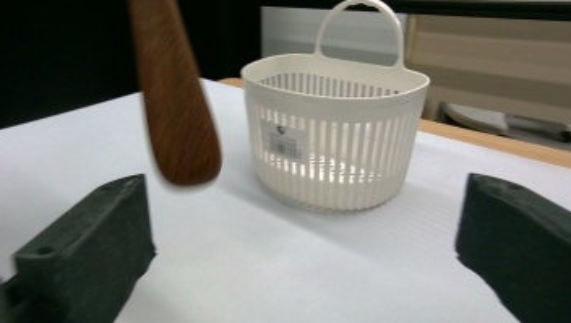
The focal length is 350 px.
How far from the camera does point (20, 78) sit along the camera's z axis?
0.825 meters

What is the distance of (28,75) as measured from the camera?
32.88 inches

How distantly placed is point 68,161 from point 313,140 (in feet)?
0.938

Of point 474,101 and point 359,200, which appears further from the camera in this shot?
point 474,101

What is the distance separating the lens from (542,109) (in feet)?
4.077

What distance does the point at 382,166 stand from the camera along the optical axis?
0.923 feet

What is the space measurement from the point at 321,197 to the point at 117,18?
96.8 cm

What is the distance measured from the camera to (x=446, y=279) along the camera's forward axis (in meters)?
0.233

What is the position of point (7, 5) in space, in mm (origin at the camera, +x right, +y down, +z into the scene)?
(-629, -352, 775)

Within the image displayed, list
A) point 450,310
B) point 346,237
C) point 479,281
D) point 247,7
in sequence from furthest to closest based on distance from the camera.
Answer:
point 247,7 → point 346,237 → point 479,281 → point 450,310

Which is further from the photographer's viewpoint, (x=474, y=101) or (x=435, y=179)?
(x=474, y=101)

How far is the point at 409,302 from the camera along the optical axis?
217mm

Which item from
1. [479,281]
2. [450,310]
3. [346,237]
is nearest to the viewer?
[450,310]

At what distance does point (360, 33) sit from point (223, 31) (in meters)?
0.573

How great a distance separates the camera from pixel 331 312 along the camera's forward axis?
8.29 inches

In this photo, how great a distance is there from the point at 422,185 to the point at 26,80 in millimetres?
936

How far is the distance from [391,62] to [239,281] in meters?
1.402

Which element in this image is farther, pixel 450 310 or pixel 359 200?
pixel 359 200

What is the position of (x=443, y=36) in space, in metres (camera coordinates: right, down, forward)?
(0.584, -0.462, 1.327)

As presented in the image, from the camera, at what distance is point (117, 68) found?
1.022m

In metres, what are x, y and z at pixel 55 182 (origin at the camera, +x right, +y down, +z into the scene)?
(-0.230, 0.021, 0.343)

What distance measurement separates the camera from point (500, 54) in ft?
4.073

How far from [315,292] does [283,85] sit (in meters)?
0.226
